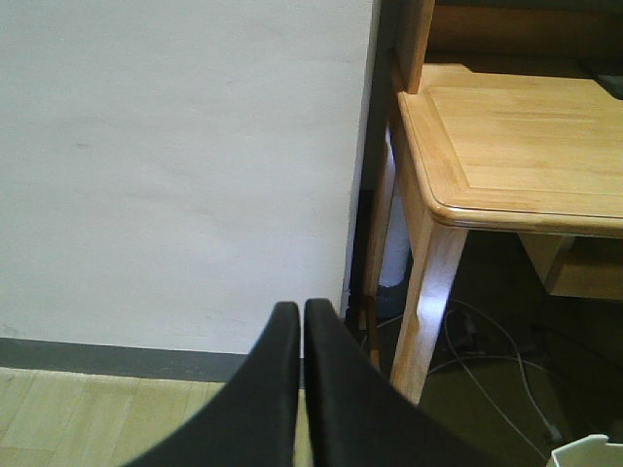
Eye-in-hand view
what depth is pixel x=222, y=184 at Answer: 32.9 inches
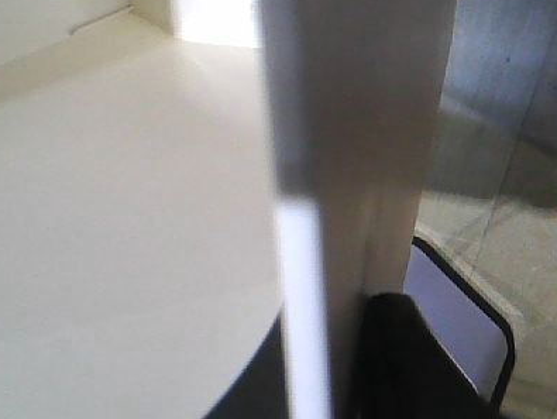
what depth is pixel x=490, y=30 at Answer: 27.7 inches
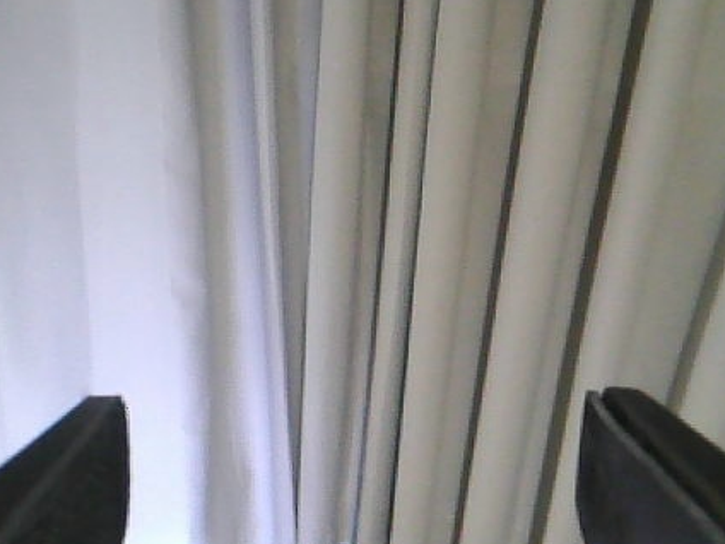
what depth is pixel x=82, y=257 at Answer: 40.6 inches
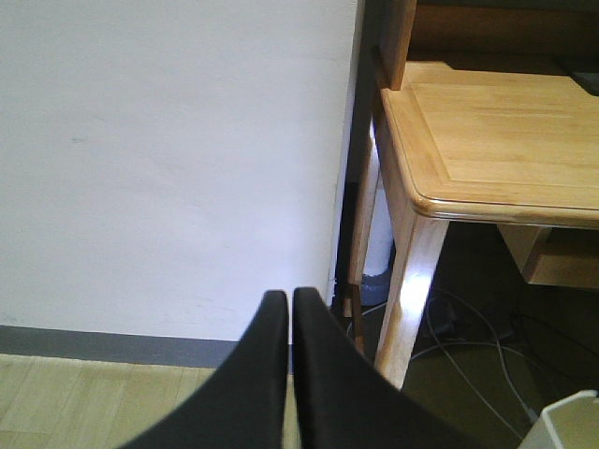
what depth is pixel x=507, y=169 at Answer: 21.1 inches
